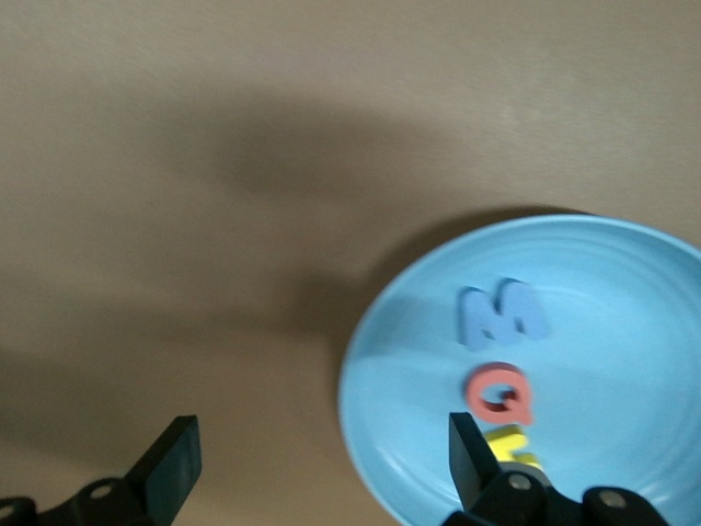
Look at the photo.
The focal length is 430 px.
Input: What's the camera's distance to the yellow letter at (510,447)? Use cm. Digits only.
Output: 22.5
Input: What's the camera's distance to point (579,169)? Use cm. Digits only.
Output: 19.2
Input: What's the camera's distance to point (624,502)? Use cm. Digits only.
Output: 9.3
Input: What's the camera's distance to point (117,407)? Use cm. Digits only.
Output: 26.5
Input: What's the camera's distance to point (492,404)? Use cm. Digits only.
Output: 22.3
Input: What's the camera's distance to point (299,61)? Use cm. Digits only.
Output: 19.4
